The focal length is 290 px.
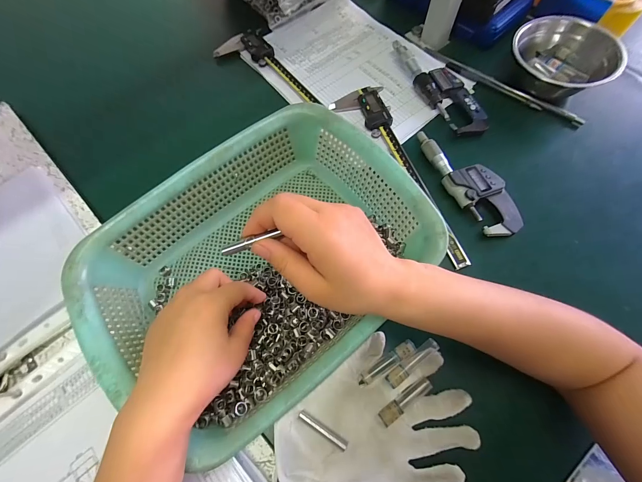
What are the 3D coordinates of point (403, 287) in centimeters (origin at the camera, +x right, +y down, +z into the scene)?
(5.9, 3.3, 20.6)

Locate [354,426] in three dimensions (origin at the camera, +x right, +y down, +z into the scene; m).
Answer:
(0.031, 0.171, 0.266)

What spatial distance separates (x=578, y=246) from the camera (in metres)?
0.332

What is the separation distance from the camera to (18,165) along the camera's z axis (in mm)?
391

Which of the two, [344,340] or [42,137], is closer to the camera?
[344,340]

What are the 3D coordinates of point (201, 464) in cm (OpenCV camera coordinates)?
(-8.4, 15.7, 20.3)

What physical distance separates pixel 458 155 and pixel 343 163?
0.152m

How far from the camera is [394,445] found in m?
0.255

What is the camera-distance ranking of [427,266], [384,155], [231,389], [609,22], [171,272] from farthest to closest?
[609,22] > [171,272] > [384,155] > [231,389] > [427,266]

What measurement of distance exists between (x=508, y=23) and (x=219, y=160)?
44.8cm

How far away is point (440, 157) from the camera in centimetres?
35.2

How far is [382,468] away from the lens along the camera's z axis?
249mm

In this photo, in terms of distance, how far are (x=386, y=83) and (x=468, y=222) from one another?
0.234 metres

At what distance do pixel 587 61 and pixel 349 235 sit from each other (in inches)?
17.19

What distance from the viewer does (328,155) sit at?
0.331 m

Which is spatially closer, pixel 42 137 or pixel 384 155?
pixel 384 155

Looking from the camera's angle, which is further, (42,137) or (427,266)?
(42,137)

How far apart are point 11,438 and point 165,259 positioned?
0.199 m

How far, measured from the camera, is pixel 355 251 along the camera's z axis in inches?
7.57

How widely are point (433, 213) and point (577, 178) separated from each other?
239 mm

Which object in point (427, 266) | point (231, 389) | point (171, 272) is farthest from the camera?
point (171, 272)

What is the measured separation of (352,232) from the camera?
196 mm

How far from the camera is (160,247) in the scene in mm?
312
